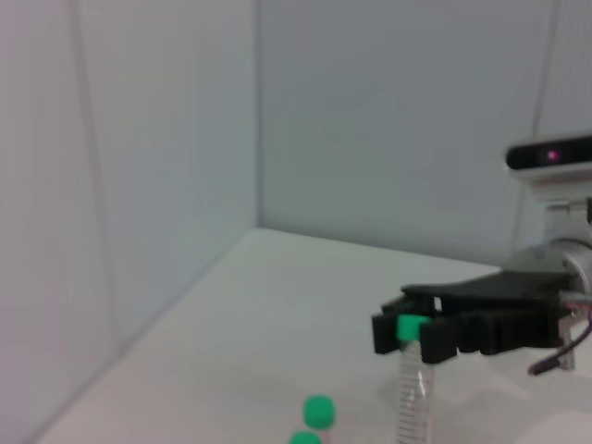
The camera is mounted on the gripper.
The point at <149, 368> appears at a camera distance of 0.576 m.
From the lens, the point at <464, 102> is about 0.739 m away.
Along the camera's viewing axis, the point at <583, 271> is 0.382 m out.
The camera sees the point at <498, 166> at a depth of 0.758 m.
The camera's distance to the point at <327, 37> comes out to 0.761 m.
Seen from the camera, the point at <288, 79> lies at a depth of 0.800 m.
The range from the camera to the point at <414, 129> is 0.772 m.
